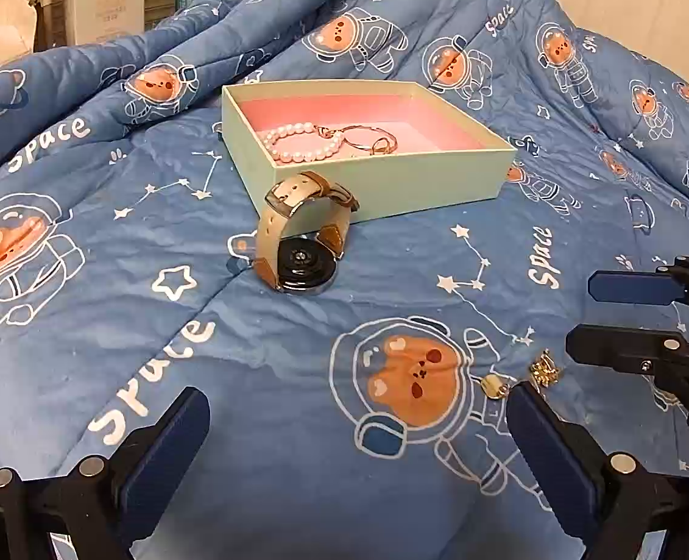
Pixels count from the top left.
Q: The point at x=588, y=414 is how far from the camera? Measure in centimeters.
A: Approx. 15 cm.
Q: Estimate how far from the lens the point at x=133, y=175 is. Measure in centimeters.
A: Approx. 23 cm.
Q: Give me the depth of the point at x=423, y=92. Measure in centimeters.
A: Approx. 34 cm.
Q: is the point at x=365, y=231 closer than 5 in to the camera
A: No.
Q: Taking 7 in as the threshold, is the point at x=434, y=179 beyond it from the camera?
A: Yes.
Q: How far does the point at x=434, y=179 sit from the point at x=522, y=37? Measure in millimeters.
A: Approx. 365 mm.
